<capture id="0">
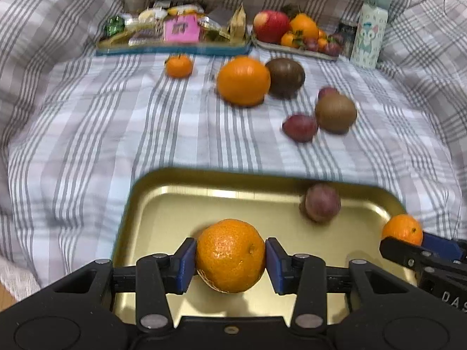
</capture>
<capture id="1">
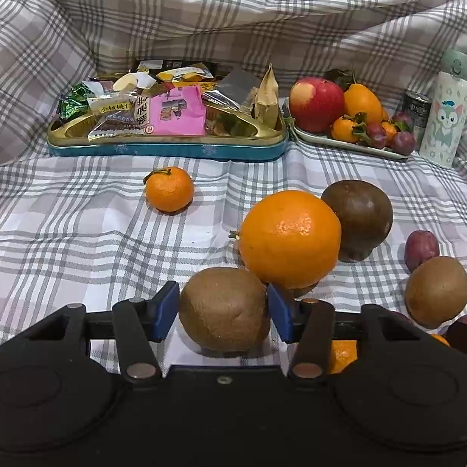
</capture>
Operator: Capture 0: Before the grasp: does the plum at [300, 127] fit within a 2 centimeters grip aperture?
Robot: No.
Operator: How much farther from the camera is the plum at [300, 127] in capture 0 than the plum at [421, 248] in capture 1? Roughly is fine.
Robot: 10 centimeters.
